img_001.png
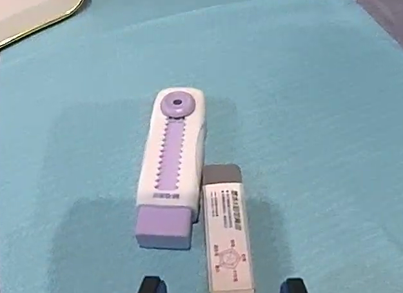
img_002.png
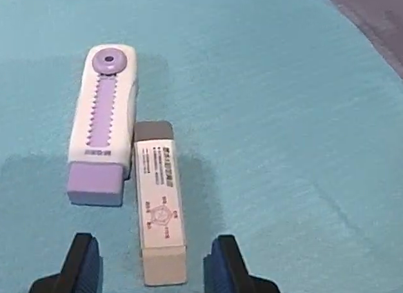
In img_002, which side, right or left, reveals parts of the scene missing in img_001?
right
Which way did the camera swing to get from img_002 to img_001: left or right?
left
